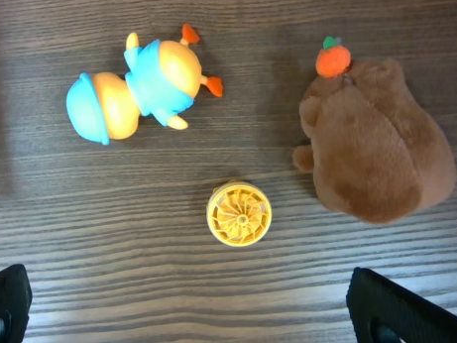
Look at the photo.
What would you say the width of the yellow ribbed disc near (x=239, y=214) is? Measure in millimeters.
51 millimeters
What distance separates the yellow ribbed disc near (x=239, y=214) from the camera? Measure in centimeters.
25.0 centimeters
